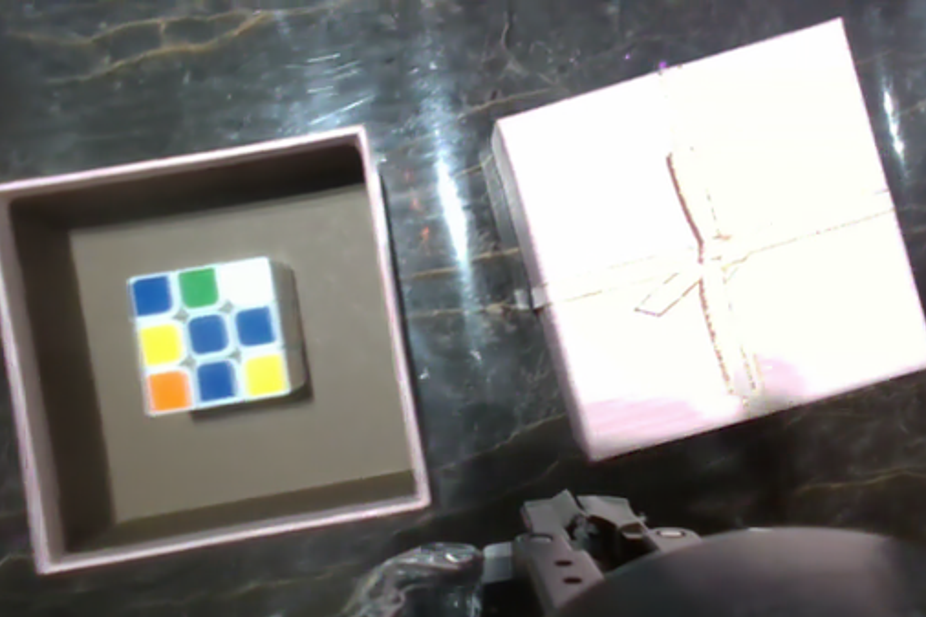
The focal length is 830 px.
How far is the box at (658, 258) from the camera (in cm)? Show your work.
Actual span ≈ 15.4 cm
Edge pixels: (534, 294), (887, 193)
Span in the image = √((887 - 534)² + (294 - 193)²) = 367 px
Depth = focal length × actual span / span in the image = 830 × 15.4 / 367 = 34.8 cm
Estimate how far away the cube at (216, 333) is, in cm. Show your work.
Actual span ≈ 5.4 cm
Edge pixels: (207, 266), (227, 404)
Span in the image = √((227 - 207)² + (404 - 266)²) = 139 px
Depth = focal length × actual span / span in the image = 830 × 5.4 / 139 = 32.2 cm
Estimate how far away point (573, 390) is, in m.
0.354
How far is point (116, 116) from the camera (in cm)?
38.1
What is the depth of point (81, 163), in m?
0.381
